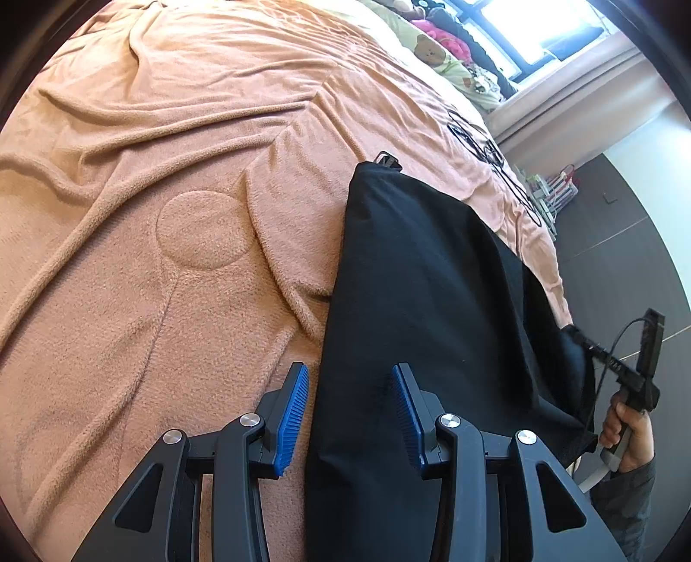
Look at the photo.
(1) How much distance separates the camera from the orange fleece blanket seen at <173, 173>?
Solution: approx. 11.3 cm
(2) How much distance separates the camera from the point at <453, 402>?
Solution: approx. 14.3 cm
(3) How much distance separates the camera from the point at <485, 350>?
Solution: approx. 17.2 cm
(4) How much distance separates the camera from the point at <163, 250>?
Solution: approx. 10.2 cm
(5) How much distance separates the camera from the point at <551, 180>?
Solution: approx. 122.1 cm
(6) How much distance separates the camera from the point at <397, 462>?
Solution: approx. 11.1 cm
